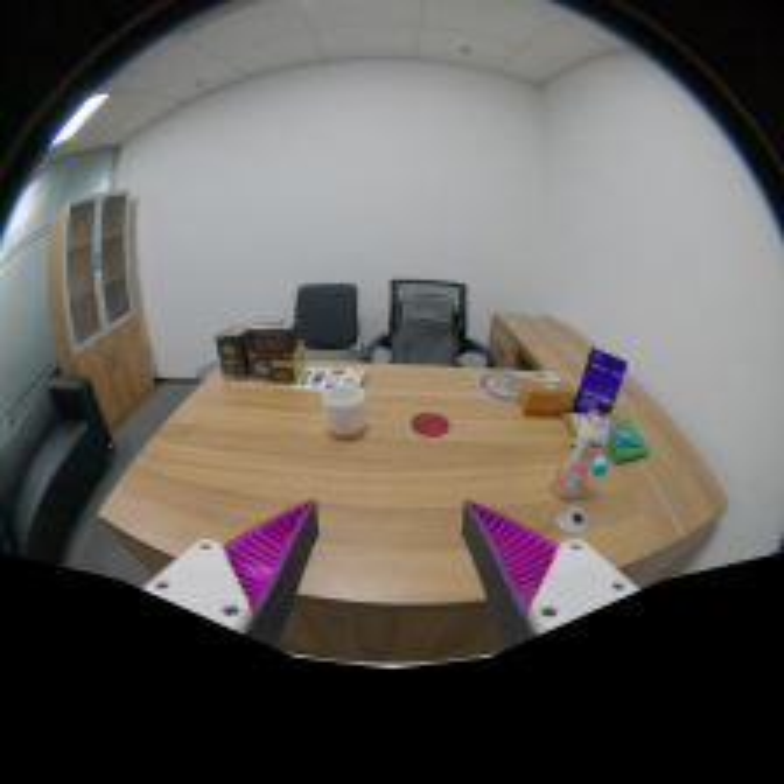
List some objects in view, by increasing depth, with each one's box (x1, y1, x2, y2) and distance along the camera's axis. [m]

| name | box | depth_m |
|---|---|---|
| clear plastic bottle | [553, 399, 612, 497] | 0.425 |
| green packet | [606, 420, 651, 462] | 0.601 |
| white mug | [322, 385, 364, 438] | 0.604 |
| blue box | [574, 346, 626, 413] | 0.683 |
| red round coaster | [413, 413, 448, 438] | 0.706 |
| orange box | [518, 378, 574, 416] | 0.718 |
| dark brown box | [245, 318, 298, 354] | 0.788 |
| dark brown box | [214, 326, 248, 378] | 0.829 |
| dark brown box | [248, 343, 304, 382] | 0.829 |
| black office chair | [364, 280, 497, 368] | 1.502 |
| black office chair | [294, 284, 360, 360] | 1.742 |

